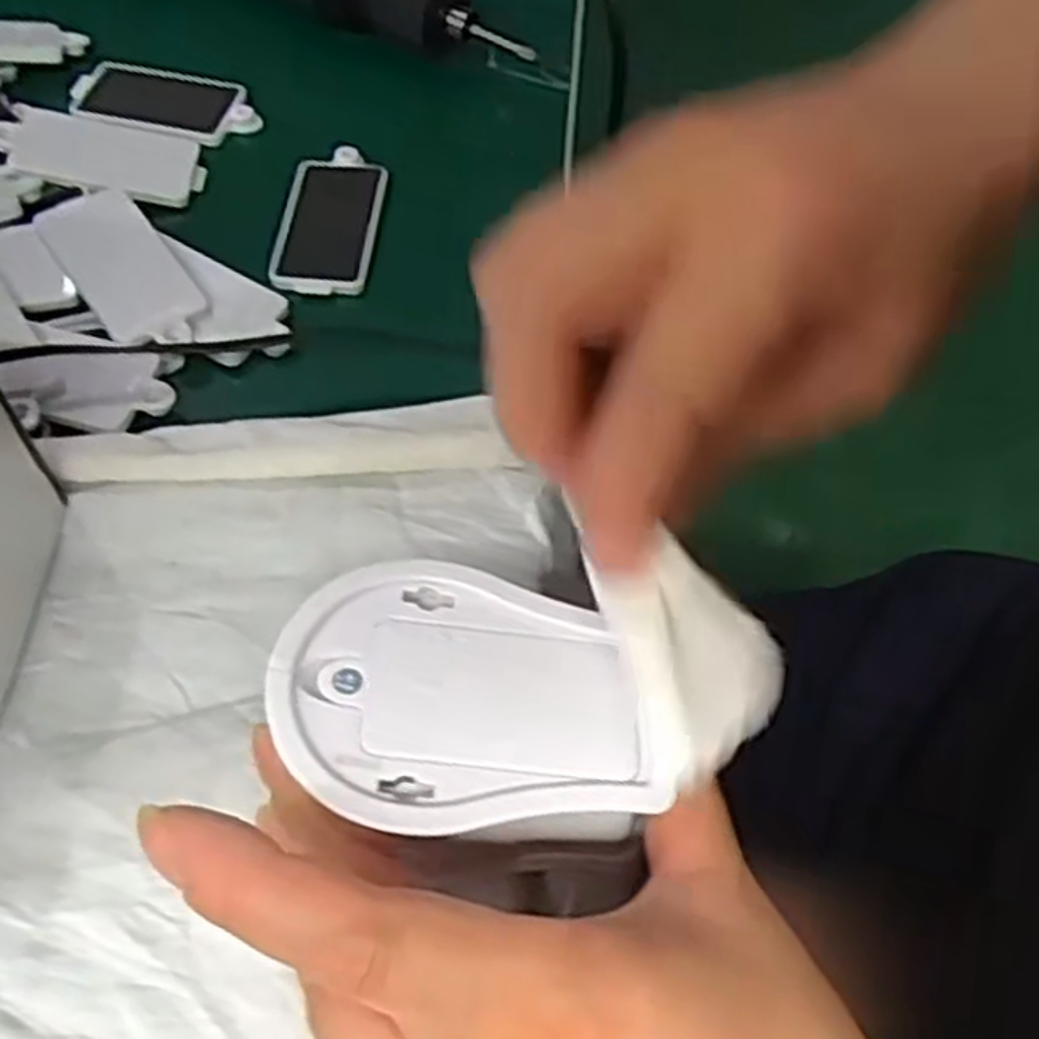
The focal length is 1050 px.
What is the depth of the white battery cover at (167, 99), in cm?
40.5
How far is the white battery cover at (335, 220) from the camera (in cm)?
37.3
